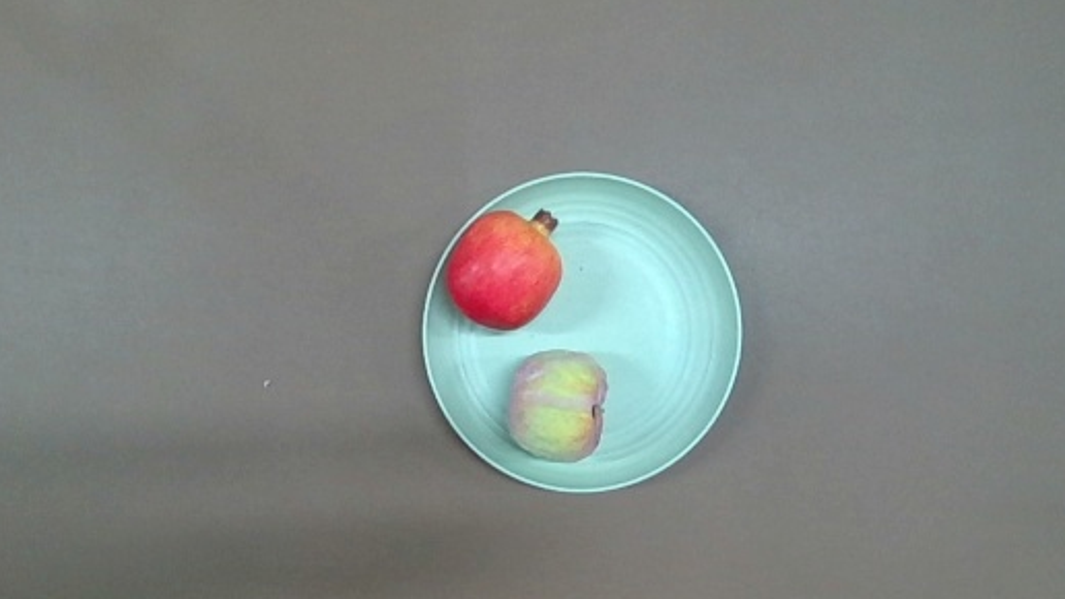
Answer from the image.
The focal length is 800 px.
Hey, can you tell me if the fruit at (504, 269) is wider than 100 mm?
nope

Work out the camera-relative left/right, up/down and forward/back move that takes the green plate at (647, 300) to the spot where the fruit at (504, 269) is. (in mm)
100 mm to the left, 13 mm up and 66 mm back

